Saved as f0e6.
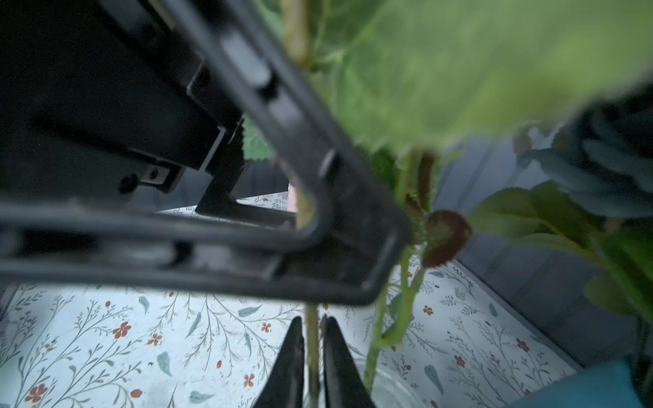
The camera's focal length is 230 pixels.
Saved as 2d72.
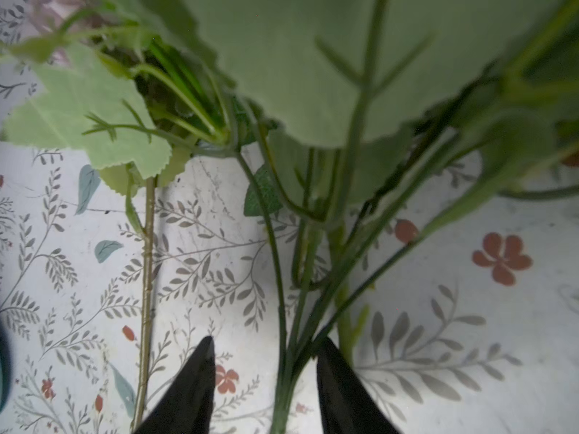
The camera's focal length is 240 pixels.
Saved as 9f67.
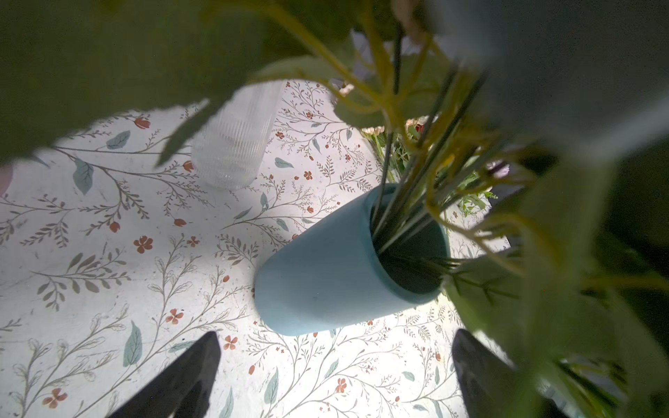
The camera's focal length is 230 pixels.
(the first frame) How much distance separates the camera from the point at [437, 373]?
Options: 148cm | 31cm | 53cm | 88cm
31cm
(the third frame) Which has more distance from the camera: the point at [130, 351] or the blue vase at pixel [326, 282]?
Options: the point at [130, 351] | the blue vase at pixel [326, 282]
the point at [130, 351]
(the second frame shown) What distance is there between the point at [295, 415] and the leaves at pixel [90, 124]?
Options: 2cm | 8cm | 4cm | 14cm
14cm
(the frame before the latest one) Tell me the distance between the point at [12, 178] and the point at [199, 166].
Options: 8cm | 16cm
16cm
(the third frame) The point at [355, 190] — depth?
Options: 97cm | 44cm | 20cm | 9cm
44cm
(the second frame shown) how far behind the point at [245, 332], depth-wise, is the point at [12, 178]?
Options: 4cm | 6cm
4cm
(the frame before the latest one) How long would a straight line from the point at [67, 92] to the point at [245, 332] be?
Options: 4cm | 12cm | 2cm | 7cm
12cm
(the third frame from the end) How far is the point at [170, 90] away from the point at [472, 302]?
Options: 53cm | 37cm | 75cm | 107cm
53cm
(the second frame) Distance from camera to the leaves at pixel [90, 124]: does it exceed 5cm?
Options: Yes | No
Yes
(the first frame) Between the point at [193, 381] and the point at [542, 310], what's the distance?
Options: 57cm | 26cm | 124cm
57cm
